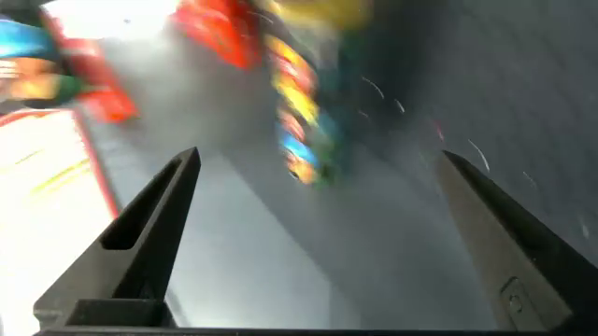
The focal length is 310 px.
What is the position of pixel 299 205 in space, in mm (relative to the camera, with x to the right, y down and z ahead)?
(3, 47, 369)

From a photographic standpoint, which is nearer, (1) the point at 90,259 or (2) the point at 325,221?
(1) the point at 90,259

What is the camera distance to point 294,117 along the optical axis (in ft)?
0.963

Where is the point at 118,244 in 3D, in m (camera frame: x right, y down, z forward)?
(-0.046, 0.020, 0.078)

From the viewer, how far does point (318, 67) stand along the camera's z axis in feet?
0.809

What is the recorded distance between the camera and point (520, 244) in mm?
78

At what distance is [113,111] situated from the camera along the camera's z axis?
0.453m

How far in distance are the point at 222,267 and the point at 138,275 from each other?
270 millimetres

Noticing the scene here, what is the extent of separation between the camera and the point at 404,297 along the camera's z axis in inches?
12.06

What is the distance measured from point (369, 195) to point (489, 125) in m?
0.154

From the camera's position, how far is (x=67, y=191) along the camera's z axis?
1.284 ft

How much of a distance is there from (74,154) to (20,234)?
12.0 centimetres

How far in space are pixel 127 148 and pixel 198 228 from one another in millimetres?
174

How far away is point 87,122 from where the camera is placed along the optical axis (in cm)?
46.8

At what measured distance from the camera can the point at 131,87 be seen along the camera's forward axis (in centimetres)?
51.7

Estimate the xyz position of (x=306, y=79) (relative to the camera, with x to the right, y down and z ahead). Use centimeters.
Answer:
(0.8, -7.3, 25.7)

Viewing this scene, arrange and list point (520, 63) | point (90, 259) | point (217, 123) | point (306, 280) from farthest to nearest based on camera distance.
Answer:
point (217, 123), point (306, 280), point (520, 63), point (90, 259)

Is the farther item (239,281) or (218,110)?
(218,110)

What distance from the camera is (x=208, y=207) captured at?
36.9 centimetres

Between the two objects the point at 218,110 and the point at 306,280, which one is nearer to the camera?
the point at 306,280

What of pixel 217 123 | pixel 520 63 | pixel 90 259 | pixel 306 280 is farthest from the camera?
pixel 217 123

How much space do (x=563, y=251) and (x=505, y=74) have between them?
0.638 feet

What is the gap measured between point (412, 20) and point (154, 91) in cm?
41.8
